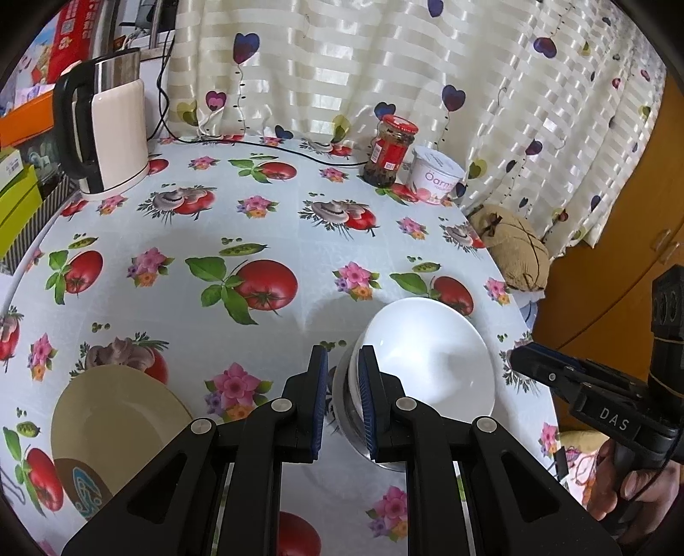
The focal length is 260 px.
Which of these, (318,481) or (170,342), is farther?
(170,342)

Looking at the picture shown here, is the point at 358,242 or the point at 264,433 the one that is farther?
the point at 358,242

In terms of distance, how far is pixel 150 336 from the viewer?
198mm

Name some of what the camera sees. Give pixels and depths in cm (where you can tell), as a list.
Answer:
- tabletop (274,214): 34.3 cm
- cream plate (116,415)
- steel bowl (349,424)
- white bowl (432,355): 19.6 cm
- patterned dish (84,483)

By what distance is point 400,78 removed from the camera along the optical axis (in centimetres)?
38.6

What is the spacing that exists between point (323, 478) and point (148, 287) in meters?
0.251

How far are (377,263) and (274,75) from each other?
393mm

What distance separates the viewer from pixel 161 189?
0.321m

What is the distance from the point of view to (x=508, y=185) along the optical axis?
65.6 centimetres

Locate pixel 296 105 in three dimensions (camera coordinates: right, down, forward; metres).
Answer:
(-0.087, -0.362, 0.430)

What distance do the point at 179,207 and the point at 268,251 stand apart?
156mm

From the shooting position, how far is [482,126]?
0.418m

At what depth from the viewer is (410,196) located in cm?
48.9

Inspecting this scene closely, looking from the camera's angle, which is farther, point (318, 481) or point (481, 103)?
point (481, 103)

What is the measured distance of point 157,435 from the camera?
0.135 meters

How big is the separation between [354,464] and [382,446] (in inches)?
6.30

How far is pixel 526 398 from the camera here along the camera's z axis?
0.866ft

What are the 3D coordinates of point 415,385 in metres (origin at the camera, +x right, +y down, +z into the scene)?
(0.060, 0.078, 0.194)
